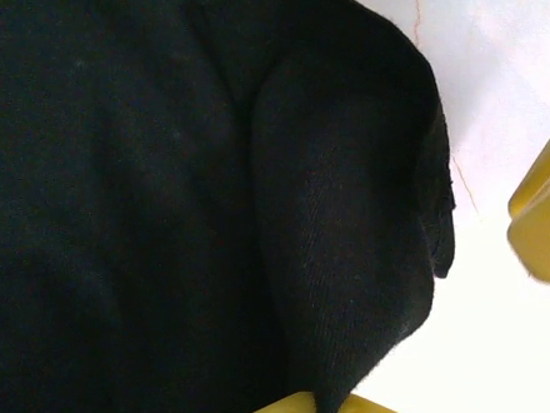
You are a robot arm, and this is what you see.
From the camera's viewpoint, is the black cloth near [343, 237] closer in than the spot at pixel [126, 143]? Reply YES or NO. YES
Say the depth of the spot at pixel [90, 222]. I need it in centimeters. Its depth is about 12.8 centimeters.
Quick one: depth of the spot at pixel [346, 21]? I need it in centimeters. Somewhere near 14.5 centimeters.
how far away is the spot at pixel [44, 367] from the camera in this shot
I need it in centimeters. Depth: 11.2 centimeters.
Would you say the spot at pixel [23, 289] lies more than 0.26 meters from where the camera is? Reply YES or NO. NO
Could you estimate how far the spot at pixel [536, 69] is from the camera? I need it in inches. Depth: 11.0 inches.
